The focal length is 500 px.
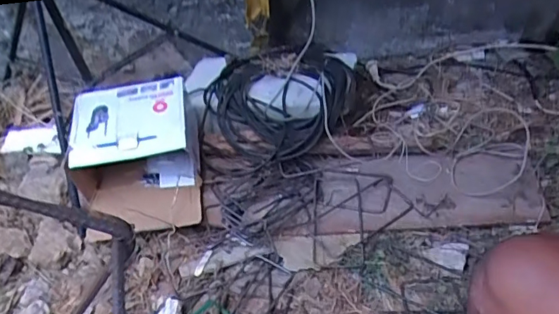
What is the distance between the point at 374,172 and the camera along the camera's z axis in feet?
3.349

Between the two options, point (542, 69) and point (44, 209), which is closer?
point (44, 209)

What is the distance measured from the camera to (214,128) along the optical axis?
43.14 inches

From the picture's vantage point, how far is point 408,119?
1.126 metres

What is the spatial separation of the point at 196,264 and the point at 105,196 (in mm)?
228

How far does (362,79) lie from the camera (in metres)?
1.204

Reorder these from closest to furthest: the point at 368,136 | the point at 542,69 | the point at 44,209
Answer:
the point at 44,209
the point at 368,136
the point at 542,69

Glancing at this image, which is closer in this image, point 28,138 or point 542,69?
point 28,138

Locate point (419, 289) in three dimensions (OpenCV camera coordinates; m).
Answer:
(0.239, 0.225, 0.852)

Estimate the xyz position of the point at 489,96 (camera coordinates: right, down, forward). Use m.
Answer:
(0.511, -0.148, 1.219)

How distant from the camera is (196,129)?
108.2 centimetres

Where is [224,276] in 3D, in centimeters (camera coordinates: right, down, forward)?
(-9.9, 21.5, 90.2)

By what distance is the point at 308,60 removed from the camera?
1157 mm

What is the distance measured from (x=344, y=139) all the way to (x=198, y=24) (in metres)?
0.464

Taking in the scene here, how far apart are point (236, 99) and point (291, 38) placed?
27.8cm

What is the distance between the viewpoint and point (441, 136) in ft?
3.584

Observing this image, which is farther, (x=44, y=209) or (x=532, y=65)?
(x=532, y=65)

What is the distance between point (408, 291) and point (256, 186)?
1.156 feet

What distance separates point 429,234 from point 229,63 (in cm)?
58.4

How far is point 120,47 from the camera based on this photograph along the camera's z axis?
1258mm

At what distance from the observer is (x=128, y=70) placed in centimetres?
132.2

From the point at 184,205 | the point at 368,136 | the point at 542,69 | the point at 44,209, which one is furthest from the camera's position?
the point at 542,69

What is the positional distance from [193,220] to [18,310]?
0.325 meters
